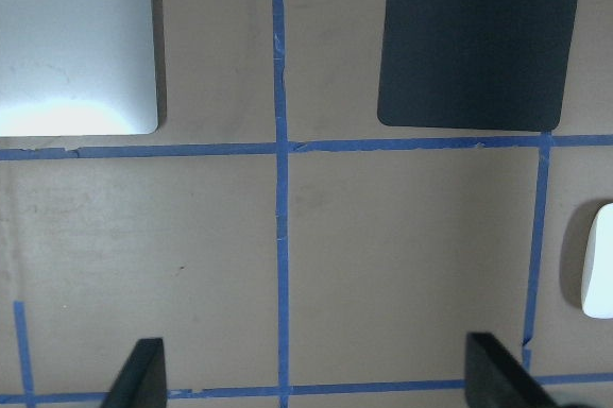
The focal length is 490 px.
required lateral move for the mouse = right
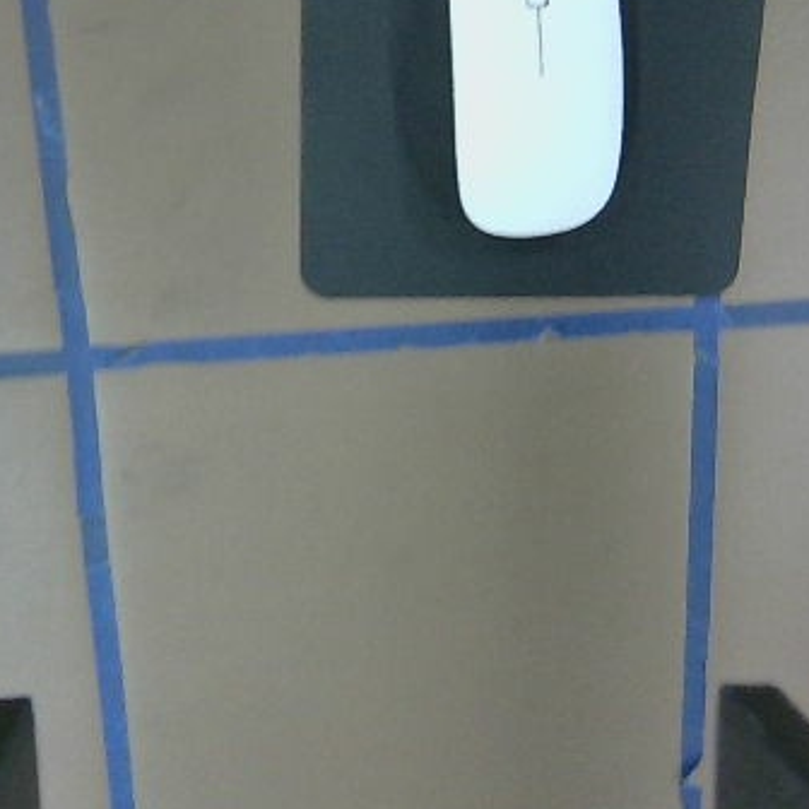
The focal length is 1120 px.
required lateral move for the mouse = right
